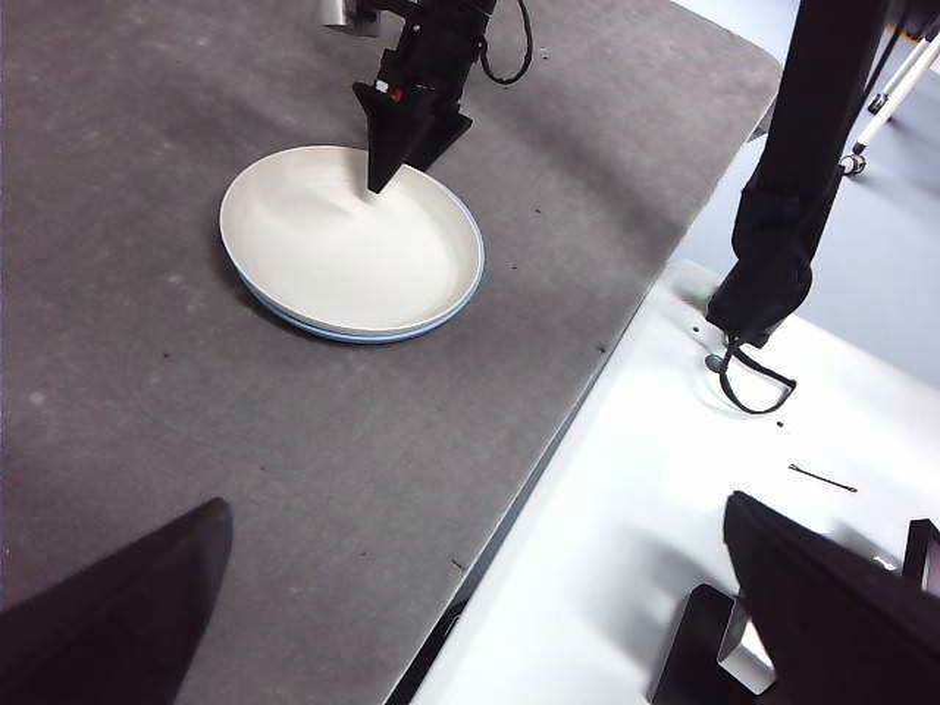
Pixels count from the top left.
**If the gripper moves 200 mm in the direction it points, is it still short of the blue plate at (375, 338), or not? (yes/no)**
yes

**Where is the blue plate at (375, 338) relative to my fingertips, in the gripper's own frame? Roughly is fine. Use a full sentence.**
Move the gripper 81 mm left, 94 mm down and 367 mm forward.

